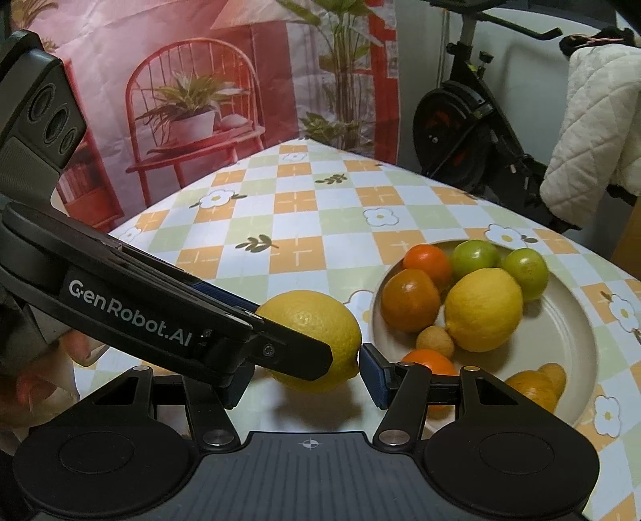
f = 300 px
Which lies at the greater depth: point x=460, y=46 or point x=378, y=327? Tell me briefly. Point x=460, y=46 is the more distant one.
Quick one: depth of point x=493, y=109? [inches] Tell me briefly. Estimated at 30 inches.
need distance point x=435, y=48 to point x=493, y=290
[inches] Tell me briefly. About 60 inches, straight-line.
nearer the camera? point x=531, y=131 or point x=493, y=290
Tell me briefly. The closer one is point x=493, y=290.
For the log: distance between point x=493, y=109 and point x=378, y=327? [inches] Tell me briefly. Somewhere around 41 inches.
